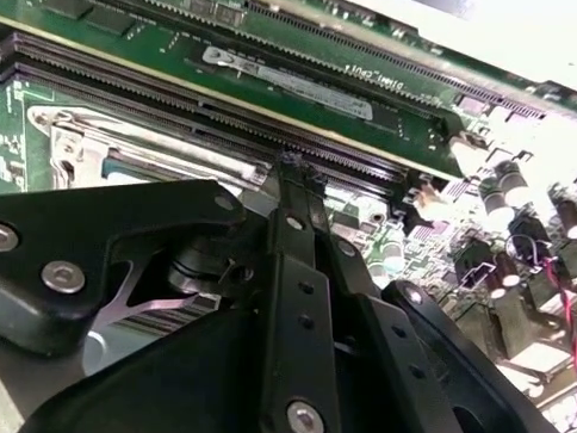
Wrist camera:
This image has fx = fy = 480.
> I need to know: is the spot at (324, 113) over 8 cm from the camera?
yes
> Between the spot at (502, 366) and the spot at (295, 200), which is at greater depth?
spot at (502, 366)
> How far into the scene is the spot at (520, 313), counting from the camera (centimeters)?
18.6
> Give me the depth of the spot at (397, 227). Report lengths in centimeters.
18.0
> I'd like the distance from the camera to the spot at (47, 333). Report lengths in centimeters.
6.5
> From where this photo was taken, how far away is the spot at (48, 352) (centimeters)?
6.8
> how far away is the spot at (48, 352) from the spot at (502, 366)
Report lengths in centimeters.
16.8
